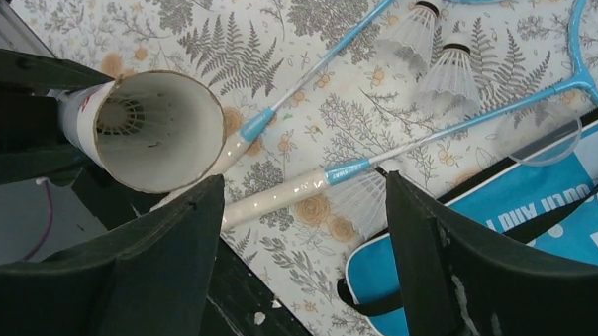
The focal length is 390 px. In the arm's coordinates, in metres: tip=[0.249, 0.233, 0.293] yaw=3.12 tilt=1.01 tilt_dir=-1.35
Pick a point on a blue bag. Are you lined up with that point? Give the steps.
Blue bag: pixel (546, 219)
Spot straight below the gripper: (402, 174)
Offset right in the picture ≈ 0.127 m
Offset up in the picture ≈ -0.037 m
Picture right, in the arm's axes = (cos(yaw), sin(yaw)) = (cos(3.12), sin(3.12)) = (-1.000, 0.022)
Picture up, in the arm's axes = (-sin(yaw), cos(yaw)) = (-0.022, -1.000)
Move = offset right · picture right + offset up · picture up = 0.127 · (-1.000, 0.022) + (-0.037) · (-0.022, -1.000) = (-0.126, 0.040) m
Target = tip + move = (0.249, 0.233) + (-0.126, 0.040) = (0.123, 0.273) m
Length of the move = √((-0.126)² + 0.040²) = 0.132 m
Lined up (within 0.02 m)? 0.132 ≥ 0.02, so no
